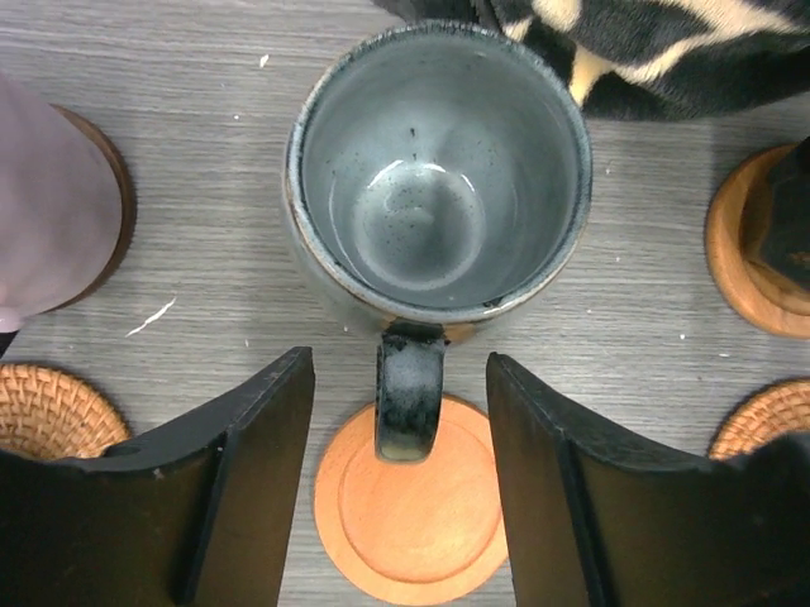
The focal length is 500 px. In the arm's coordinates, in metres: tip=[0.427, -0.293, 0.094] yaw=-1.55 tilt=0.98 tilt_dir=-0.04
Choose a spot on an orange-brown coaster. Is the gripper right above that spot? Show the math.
Orange-brown coaster: pixel (411, 531)
Going straight down, the gripper lands at: (397, 361)
Gap right in the picture ≈ 0.011 m
Gap up in the picture ≈ -0.072 m
Picture right, in the arm's axes = (cos(yaw), sin(yaw)) = (cos(-1.55), sin(-1.55)) = (0.021, -1.000)
Picture up, in the arm's axes = (-sin(yaw), cos(yaw)) = (1.000, 0.021)
Move = gap right * picture right + gap up * picture up = 0.011 * (0.021, -1.000) + (-0.072) * (1.000, 0.021) = (-0.072, -0.013) m
Goal = tip + move = (0.427, -0.293) + (-0.072, -0.013) = (0.355, -0.306) m
Distance to move = sqrt((-0.072)^2 + (-0.013)^2) = 0.073 m
Lined up (within 0.02 m)? 0.073 >= 0.02, so no
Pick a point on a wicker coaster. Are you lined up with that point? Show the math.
Wicker coaster: pixel (55, 417)
Going straight down, the gripper lands at: (397, 361)
Gap right in the picture ≈ -0.136 m
Gap up in the picture ≈ -0.025 m
Picture right, in the arm's axes = (cos(yaw), sin(yaw)) = (cos(-1.55), sin(-1.55)) = (0.021, -1.000)
Picture up, in the arm's axes = (-sin(yaw), cos(yaw)) = (1.000, 0.021)
Move = gap right * picture right + gap up * picture up = -0.136 * (0.021, -1.000) + (-0.025) * (1.000, 0.021) = (-0.028, 0.135) m
Goal = tip + move = (0.427, -0.293) + (-0.028, 0.135) = (0.399, -0.158) m
Distance to move = sqrt((-0.028)^2 + 0.135^2) = 0.138 m
Lined up (within 0.02 m)? 0.138 >= 0.02, so no
